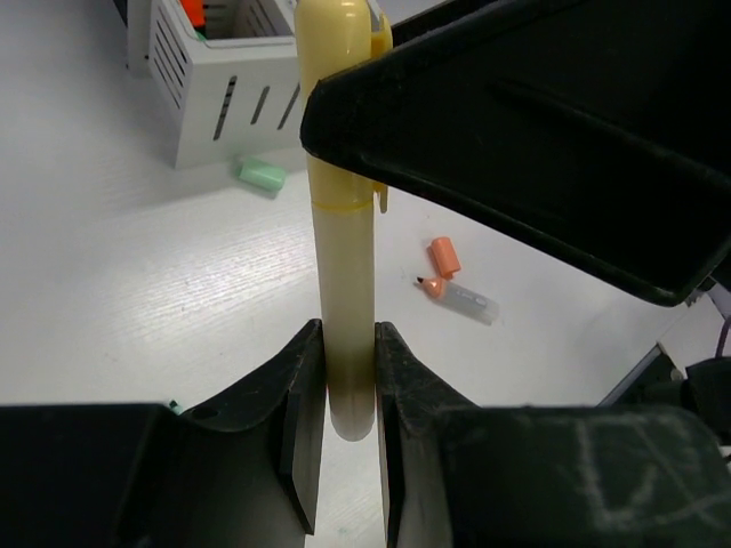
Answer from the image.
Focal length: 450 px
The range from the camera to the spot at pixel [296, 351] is 4.4 inches.
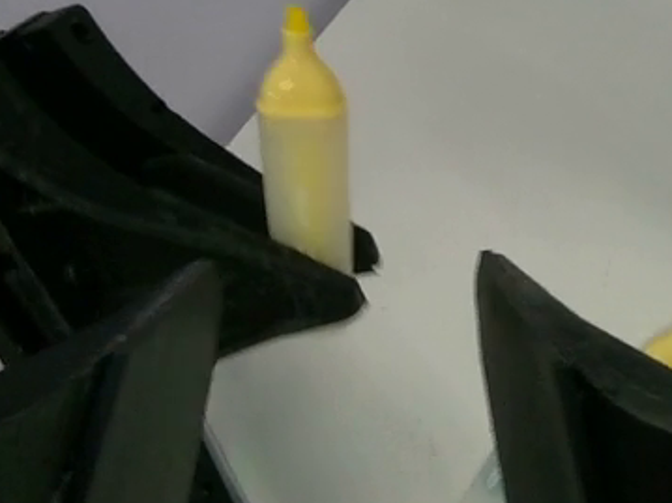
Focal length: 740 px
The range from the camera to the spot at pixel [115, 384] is 3.7 inches.
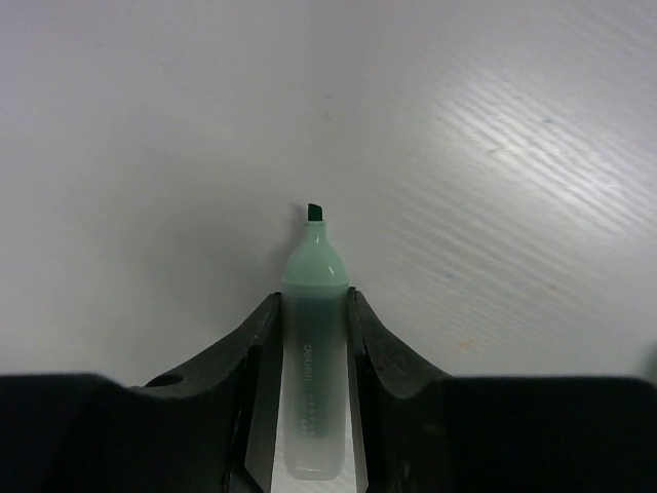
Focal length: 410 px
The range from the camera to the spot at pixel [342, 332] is 5.8 inches.
